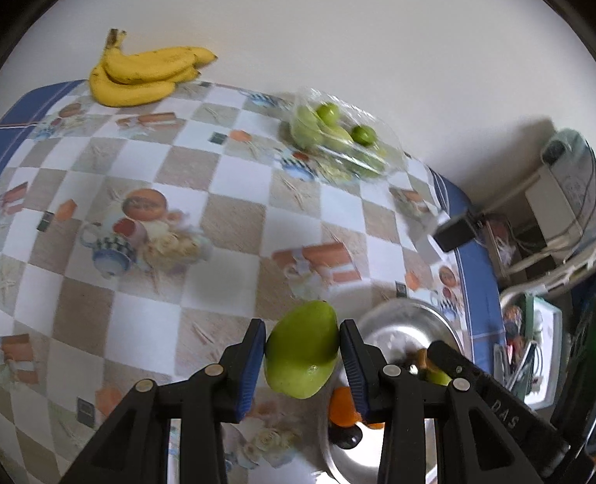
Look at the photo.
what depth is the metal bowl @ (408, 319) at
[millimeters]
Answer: Around 248 mm
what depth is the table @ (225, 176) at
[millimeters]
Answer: Around 257 mm
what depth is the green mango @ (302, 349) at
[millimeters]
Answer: Around 98 mm
